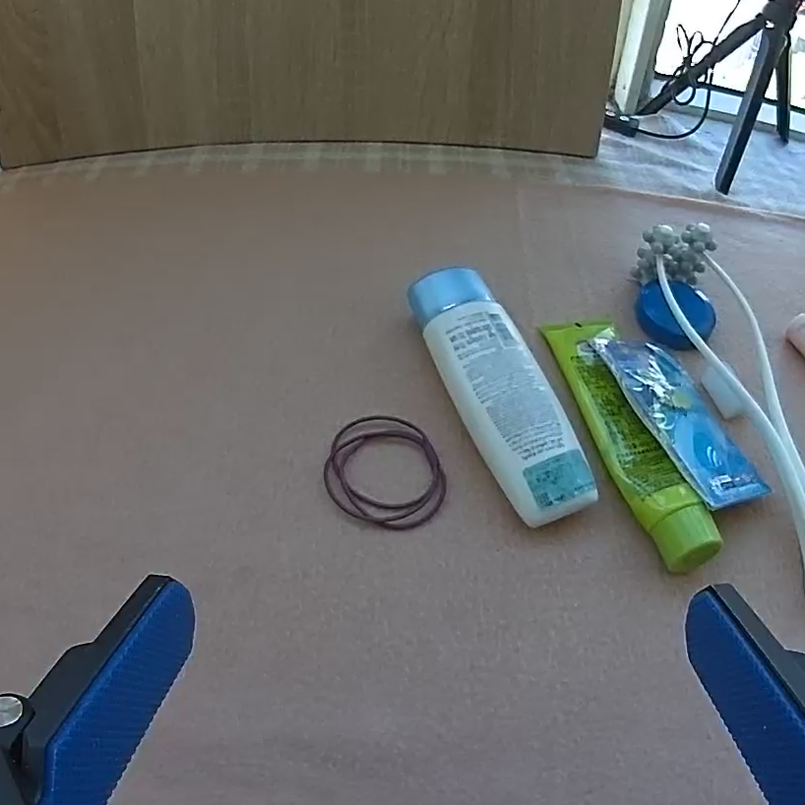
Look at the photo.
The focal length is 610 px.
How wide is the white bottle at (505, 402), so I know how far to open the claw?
44 millimetres.
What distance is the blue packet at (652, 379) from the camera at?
295 millimetres.
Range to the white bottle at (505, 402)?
273 millimetres.
